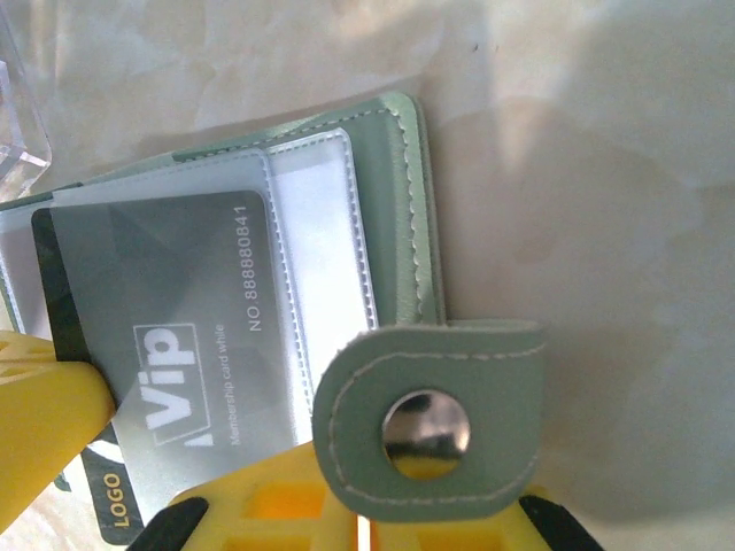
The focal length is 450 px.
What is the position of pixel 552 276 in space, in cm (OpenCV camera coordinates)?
(3.0, -0.1, 7.2)

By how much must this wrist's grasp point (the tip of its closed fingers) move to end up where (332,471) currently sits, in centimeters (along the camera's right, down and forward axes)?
(-0.5, -1.2, -3.7)

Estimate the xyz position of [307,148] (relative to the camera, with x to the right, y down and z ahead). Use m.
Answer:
(-0.012, -0.025, 0.087)

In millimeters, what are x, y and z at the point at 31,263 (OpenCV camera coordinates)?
(-85, -4, 113)

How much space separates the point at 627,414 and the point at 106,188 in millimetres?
110

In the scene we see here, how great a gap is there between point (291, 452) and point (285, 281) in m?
0.03

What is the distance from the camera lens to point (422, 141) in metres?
0.08

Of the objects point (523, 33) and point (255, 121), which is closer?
point (523, 33)

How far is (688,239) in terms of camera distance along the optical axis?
0.204 ft

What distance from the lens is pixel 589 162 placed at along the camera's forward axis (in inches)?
2.63

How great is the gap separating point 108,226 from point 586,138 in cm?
9.5

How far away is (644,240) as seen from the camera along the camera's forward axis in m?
0.07

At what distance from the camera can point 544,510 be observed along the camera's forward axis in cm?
6.0

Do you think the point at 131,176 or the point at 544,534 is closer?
the point at 544,534

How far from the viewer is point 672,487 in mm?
69

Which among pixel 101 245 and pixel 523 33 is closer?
pixel 523 33

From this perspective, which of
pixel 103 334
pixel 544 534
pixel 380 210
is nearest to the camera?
pixel 544 534

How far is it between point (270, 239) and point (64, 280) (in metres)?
0.05

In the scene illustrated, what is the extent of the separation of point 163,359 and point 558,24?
99 millimetres

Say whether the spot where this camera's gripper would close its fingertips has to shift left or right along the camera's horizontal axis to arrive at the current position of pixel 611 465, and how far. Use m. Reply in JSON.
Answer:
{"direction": "right", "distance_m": 0.039}

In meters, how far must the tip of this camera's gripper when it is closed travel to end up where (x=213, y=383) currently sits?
0.04

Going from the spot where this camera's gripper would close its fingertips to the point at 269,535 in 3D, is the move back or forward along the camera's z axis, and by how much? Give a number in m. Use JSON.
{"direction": "back", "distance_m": 0.036}

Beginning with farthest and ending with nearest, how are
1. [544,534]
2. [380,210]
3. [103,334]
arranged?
1. [103,334]
2. [380,210]
3. [544,534]

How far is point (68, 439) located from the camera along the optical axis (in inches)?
3.84

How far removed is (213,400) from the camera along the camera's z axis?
0.10 meters

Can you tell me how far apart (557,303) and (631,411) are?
0.02 meters

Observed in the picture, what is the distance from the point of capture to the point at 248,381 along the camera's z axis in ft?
0.32
